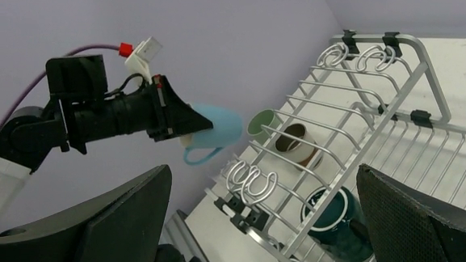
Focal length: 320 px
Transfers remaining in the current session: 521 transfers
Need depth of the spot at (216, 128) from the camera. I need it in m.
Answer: 0.534 metres
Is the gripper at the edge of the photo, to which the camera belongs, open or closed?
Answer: It is open.
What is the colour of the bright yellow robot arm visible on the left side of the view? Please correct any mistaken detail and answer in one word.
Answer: Black
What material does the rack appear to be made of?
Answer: The rack appears to be made of metal wire.
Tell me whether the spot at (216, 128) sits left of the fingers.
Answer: yes
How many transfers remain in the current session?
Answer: There are 521 transfers remaining in the current session.
